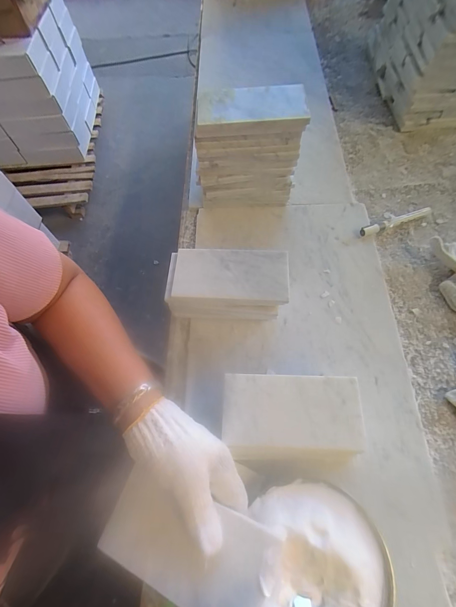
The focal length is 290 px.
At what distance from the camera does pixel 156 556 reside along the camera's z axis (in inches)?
9.78

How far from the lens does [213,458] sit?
0.26 metres

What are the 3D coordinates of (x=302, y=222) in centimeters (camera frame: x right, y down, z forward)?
(13.1, -14.3, 50.8)

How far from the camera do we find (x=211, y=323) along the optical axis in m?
0.43

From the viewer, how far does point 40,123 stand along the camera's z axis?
117.0cm

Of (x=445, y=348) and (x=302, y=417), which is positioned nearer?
(x=302, y=417)

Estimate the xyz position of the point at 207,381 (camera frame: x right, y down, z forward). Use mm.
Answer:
(-29, 110, 407)

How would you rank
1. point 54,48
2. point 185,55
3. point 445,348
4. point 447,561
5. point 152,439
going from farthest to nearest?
point 185,55, point 54,48, point 445,348, point 447,561, point 152,439

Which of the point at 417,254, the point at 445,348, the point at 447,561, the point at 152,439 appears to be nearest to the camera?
the point at 152,439

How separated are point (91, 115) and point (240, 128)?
1.29 metres

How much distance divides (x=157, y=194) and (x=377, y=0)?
3.546 feet

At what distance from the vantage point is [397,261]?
0.48m

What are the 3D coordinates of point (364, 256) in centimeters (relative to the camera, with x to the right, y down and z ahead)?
(22.0, -7.6, 46.2)

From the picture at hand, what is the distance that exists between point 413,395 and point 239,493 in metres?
0.27

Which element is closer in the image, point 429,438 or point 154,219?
point 429,438

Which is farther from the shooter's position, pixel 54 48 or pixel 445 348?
pixel 54 48

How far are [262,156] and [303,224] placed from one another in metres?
0.14

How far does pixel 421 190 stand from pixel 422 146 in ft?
0.41

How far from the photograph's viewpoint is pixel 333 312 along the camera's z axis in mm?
432

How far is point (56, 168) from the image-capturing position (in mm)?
1313

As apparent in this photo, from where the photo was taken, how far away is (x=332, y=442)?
307mm

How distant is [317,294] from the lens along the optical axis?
1.461 ft

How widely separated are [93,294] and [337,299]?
339mm
